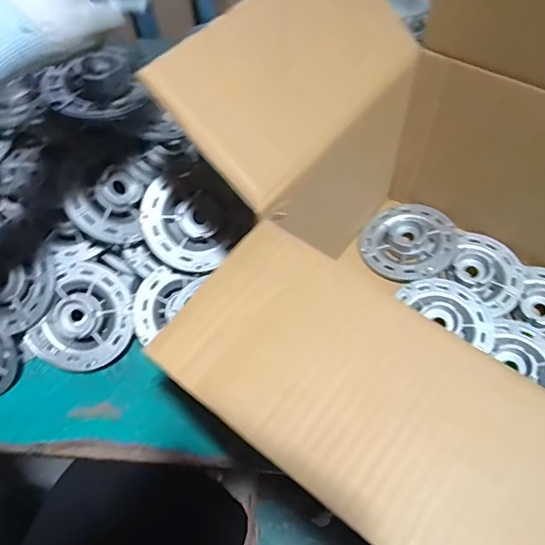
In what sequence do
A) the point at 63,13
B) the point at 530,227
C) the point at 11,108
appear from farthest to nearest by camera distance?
the point at 530,227 → the point at 11,108 → the point at 63,13

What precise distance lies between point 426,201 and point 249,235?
33.4 centimetres

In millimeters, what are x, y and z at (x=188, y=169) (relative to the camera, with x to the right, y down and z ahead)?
(-89, -109, 491)

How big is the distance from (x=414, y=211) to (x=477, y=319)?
0.156 meters

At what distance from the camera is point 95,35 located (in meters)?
0.278

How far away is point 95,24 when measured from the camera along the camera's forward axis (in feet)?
0.902

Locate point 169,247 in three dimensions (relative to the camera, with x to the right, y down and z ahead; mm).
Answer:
(-106, -26, 476)

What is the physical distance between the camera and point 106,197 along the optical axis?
465 mm

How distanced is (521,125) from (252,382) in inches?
16.69

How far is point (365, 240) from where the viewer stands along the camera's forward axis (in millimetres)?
568

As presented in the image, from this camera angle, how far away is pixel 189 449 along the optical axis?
467 millimetres

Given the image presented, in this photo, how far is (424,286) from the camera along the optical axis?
0.515m

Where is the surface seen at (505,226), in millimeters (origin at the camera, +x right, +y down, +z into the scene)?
(278, -55, 553)

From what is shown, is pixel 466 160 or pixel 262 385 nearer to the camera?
pixel 262 385

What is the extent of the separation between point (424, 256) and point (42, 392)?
0.450m

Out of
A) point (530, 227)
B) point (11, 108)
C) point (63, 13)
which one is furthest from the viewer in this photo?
point (530, 227)

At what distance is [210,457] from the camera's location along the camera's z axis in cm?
46.1

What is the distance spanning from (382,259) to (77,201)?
33.7 centimetres

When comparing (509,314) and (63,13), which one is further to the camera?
(509,314)

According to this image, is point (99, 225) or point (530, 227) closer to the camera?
point (99, 225)

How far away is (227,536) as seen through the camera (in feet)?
2.368

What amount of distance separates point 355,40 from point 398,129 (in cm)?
13.5

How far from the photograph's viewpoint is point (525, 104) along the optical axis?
49.0cm
